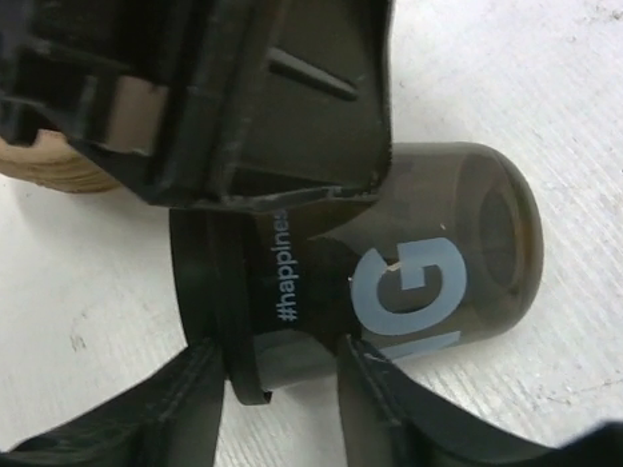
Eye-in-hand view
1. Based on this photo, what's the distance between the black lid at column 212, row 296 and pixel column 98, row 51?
It's about 86 millimetres.
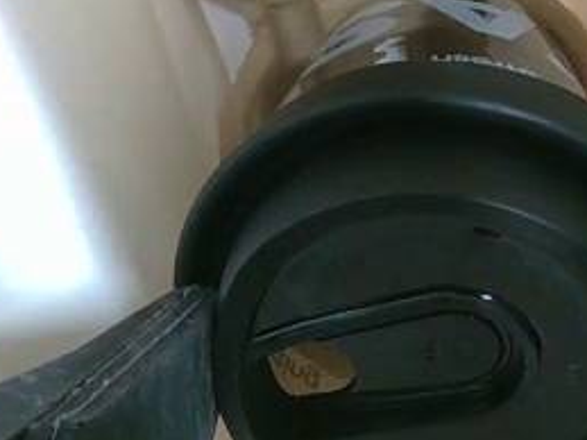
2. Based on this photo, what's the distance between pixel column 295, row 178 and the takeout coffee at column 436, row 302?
It's about 28 millimetres.
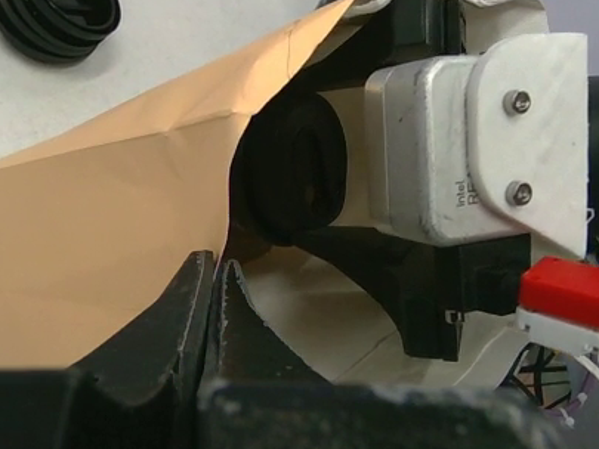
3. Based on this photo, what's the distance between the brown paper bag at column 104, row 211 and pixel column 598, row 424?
It's about 600 millimetres.
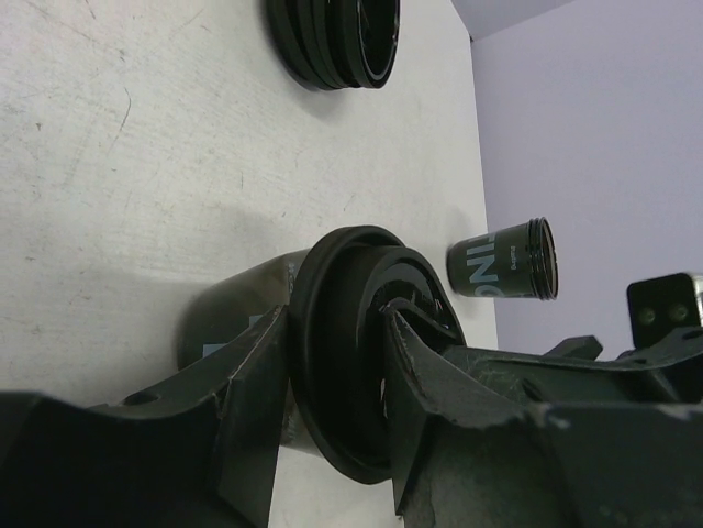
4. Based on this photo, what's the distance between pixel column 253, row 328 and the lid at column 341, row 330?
It's about 26 millimetres.
